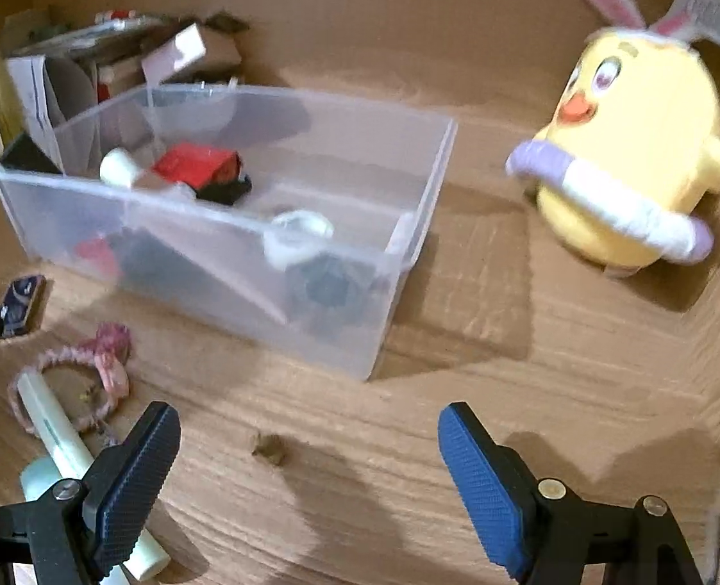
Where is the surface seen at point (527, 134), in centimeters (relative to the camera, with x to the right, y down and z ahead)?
(16.3, -14.9, 33.4)

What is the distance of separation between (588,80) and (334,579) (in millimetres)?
304

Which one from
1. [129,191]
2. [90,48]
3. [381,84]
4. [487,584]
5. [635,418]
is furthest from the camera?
[381,84]

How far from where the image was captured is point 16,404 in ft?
0.420

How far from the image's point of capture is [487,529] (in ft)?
0.243

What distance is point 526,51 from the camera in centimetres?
28.3

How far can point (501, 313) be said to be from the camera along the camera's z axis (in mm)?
216

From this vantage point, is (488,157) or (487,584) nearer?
(487,584)

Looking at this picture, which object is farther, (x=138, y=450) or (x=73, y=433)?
(x=73, y=433)

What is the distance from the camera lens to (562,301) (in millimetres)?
228

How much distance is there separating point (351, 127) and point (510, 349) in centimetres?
17.4

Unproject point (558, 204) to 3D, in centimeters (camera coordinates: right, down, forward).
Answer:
(13.1, -5.7, 23.2)

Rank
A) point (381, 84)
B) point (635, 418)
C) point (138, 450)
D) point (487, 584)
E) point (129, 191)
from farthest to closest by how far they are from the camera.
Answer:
point (381, 84), point (635, 418), point (129, 191), point (487, 584), point (138, 450)

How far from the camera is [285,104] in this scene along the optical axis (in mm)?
254

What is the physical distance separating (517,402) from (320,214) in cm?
17.6

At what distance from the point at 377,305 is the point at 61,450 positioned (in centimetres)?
13.4

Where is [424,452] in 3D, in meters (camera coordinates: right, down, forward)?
(0.028, 0.064, 0.152)

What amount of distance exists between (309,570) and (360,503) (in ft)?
0.106

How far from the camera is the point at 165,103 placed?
10.89 inches

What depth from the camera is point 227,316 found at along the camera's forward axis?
0.177 m

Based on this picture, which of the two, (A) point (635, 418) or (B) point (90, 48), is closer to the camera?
(A) point (635, 418)

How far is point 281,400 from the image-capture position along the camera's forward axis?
0.163 metres

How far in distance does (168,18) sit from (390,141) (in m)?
0.301
